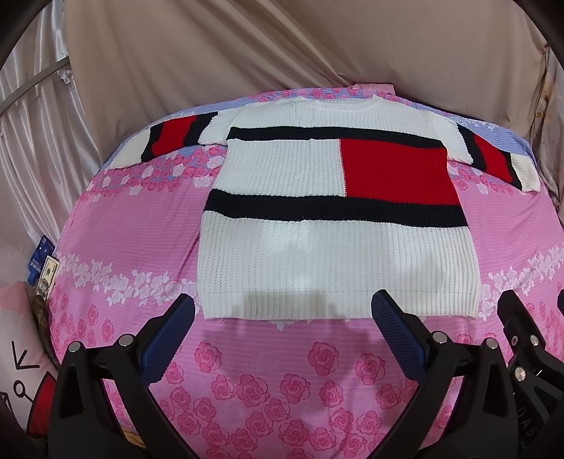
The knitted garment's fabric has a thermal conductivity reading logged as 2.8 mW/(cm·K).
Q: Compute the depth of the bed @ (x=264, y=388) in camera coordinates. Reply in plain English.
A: Looks like 18.9 centimeters.
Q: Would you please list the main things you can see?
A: A sweater, a floral sheet, curtains, a patterned cushion and black gripper jaws.
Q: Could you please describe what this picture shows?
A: A white, black and red knitted sweater lies spread out on a pink floral sheet, with pale curtains behind it and black gripper jaws in the foreground.
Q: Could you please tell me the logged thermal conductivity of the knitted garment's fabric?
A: The logged thermal conductivity of the garment's fabric is 2.8 mW/(cm·K).
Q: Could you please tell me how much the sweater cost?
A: Sorry, the photo can't show that.
